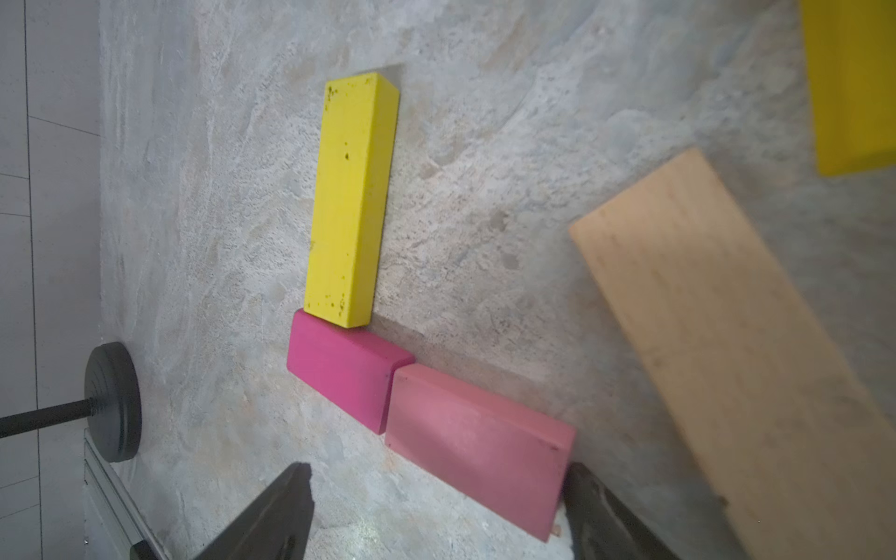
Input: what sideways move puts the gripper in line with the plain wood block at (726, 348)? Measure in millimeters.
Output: 62 mm to the right to line up with the plain wood block at (726, 348).
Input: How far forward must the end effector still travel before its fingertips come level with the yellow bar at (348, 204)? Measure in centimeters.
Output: Something like 6.4 cm.
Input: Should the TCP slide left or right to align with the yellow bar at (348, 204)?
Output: Left, I think.
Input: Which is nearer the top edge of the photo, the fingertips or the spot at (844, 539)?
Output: The fingertips are nearer the top of the photo than the spot at (844, 539).
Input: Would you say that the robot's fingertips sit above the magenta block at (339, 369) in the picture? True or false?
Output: False.
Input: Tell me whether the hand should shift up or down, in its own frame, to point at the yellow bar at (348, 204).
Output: For pointing at the yellow bar at (348, 204), the required vertical shift in the gripper's frame is up.
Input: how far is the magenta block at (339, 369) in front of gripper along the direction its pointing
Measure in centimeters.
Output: 4.1 cm forward.
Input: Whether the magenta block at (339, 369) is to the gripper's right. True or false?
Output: False.
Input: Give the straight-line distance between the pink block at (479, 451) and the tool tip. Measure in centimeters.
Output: About 1.5 cm straight-line.
